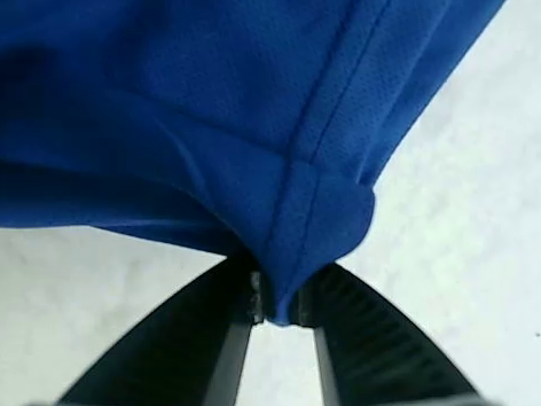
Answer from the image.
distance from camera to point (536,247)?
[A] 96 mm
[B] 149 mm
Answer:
[B]
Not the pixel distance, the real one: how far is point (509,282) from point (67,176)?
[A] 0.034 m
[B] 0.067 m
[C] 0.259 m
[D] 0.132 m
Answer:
[D]
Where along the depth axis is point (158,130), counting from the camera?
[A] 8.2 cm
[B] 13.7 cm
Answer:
[B]
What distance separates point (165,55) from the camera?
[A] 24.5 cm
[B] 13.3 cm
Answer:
[B]
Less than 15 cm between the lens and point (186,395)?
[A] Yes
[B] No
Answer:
[A]
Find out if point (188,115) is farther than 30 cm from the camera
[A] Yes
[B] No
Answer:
[B]
